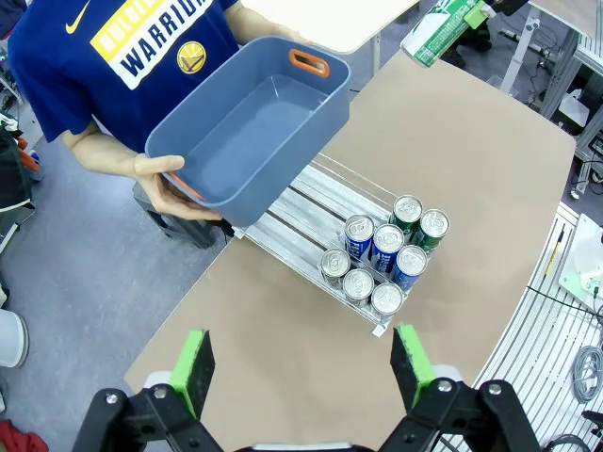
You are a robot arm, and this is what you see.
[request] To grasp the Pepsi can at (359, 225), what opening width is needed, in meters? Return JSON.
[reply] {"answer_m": 0.044}
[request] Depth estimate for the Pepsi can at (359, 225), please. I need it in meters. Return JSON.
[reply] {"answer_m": 0.568}
